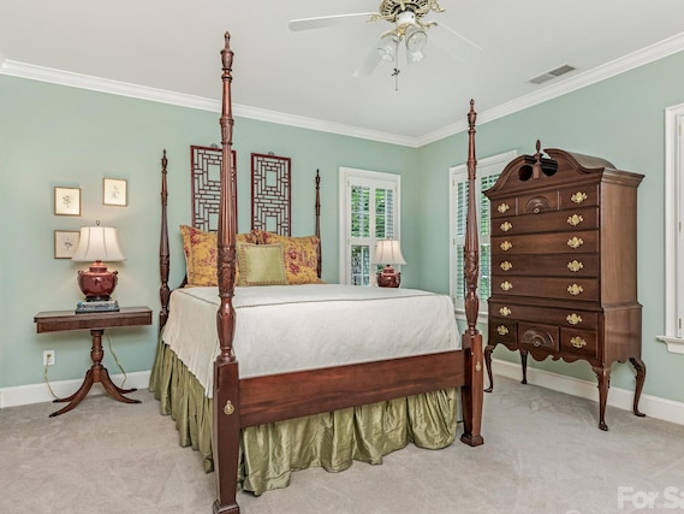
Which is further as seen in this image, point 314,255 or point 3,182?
point 314,255

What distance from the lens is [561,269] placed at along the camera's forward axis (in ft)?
10.5

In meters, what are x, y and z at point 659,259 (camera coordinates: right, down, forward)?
(2.22, 0.02, 3.16)

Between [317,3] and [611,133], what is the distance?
2383mm

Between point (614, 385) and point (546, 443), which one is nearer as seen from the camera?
point (546, 443)

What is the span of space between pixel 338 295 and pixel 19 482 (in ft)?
5.99

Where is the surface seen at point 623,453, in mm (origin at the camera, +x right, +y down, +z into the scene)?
(1599, 1114, 2547)

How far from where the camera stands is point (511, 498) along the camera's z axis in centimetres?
204

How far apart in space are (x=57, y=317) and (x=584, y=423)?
12.2ft

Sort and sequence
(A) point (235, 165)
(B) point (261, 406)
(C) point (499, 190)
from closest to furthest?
1. (B) point (261, 406)
2. (C) point (499, 190)
3. (A) point (235, 165)

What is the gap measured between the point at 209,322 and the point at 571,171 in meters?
2.58

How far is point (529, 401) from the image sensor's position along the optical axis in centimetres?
353

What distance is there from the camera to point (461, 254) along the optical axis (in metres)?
5.00

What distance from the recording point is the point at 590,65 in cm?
347

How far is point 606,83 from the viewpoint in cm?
351

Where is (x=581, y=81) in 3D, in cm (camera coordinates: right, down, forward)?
(191, -140, 366)

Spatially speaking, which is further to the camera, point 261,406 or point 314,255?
point 314,255

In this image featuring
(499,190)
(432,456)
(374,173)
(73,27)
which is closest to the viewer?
(432,456)

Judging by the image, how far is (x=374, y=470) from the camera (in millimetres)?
2363

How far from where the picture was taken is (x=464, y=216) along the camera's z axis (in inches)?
193

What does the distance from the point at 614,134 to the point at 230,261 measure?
309 cm

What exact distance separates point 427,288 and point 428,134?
179 centimetres

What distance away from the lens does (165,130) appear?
4149 millimetres
